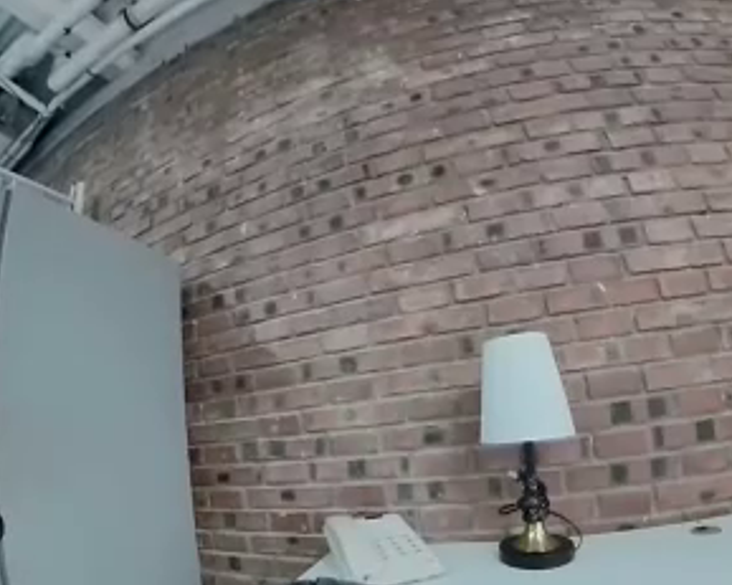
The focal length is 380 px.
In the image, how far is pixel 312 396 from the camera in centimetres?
83.8

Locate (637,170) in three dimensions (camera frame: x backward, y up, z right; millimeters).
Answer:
(-787, 292, 591)

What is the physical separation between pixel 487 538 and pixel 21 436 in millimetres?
876

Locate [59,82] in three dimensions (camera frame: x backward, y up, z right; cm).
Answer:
(-126.2, 95.0, -118.9)

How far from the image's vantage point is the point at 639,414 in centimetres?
64.7

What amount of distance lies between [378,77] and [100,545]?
4.247 ft

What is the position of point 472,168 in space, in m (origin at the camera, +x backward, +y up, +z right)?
(-0.893, 0.287, 0.242)

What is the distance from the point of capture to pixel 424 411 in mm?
761

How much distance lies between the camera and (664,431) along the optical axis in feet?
2.040

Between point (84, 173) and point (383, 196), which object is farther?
point (84, 173)

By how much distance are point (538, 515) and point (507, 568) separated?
4.00 inches

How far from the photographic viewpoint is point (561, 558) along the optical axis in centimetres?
48.2

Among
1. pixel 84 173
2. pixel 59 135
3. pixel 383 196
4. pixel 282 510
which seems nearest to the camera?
pixel 282 510

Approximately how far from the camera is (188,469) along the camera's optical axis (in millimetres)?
799

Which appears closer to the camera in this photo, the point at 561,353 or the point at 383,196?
the point at 561,353

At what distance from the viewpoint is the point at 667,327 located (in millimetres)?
680

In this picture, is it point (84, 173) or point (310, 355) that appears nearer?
point (310, 355)

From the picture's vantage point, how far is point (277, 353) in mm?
896

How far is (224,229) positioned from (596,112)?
3.225 feet

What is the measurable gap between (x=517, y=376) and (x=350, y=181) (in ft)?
2.051

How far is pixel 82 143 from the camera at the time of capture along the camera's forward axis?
4.906 ft

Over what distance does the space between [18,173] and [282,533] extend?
2282 millimetres

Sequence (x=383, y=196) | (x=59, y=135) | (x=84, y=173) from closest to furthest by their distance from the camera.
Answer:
(x=383, y=196)
(x=84, y=173)
(x=59, y=135)
